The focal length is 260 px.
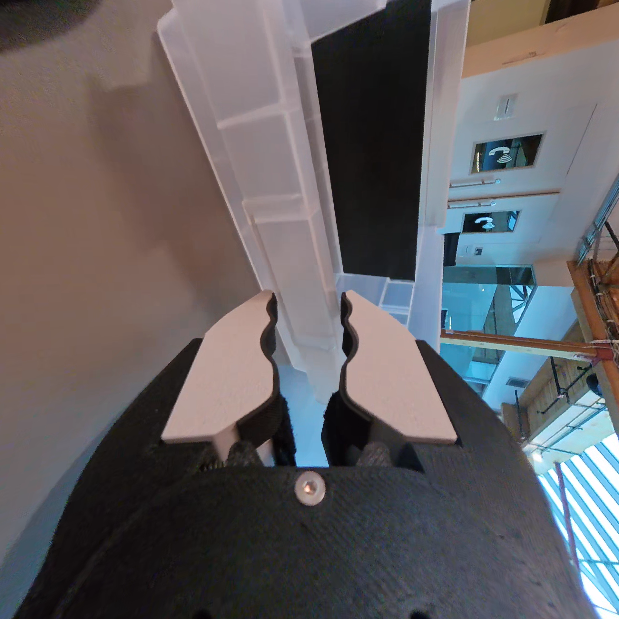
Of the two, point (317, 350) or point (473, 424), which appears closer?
point (473, 424)

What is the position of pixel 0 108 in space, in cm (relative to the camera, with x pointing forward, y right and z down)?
(5.9, -7.1, -4.6)

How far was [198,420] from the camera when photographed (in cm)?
6.6

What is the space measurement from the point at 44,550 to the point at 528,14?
6.859 m

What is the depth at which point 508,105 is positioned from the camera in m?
3.391

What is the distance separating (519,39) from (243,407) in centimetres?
604.8

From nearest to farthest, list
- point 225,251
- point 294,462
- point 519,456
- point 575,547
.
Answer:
point 519,456 < point 225,251 < point 294,462 < point 575,547

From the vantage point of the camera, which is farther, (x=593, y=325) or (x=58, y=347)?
(x=593, y=325)

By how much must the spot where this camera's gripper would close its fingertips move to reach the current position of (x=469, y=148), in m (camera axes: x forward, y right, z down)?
(3.722, 2.384, -2.385)

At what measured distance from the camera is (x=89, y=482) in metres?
0.054

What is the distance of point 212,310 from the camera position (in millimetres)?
123

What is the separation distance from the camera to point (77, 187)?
0.240ft

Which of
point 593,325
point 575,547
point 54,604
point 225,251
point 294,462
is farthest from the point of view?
point 575,547

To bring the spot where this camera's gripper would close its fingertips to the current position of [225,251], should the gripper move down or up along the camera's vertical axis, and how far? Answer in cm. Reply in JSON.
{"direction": "up", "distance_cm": 2.0}

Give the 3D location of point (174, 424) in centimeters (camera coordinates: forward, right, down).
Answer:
(6.5, -3.4, 2.9)

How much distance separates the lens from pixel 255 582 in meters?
0.039

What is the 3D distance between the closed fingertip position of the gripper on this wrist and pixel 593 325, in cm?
549.4

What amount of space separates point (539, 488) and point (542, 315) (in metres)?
6.479

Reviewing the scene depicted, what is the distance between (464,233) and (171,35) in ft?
18.857

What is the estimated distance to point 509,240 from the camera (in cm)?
467.0

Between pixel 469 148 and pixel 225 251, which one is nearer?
pixel 225 251

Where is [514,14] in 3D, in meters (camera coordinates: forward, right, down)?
(3.968, 3.131, -4.515)

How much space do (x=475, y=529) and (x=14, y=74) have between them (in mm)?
135

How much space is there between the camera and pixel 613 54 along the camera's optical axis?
2.832 meters

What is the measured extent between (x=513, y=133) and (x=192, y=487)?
514.5 cm

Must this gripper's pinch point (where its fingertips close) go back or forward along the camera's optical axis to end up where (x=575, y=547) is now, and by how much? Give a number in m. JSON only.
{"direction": "forward", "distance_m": 4.783}

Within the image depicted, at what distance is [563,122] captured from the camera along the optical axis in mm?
3334
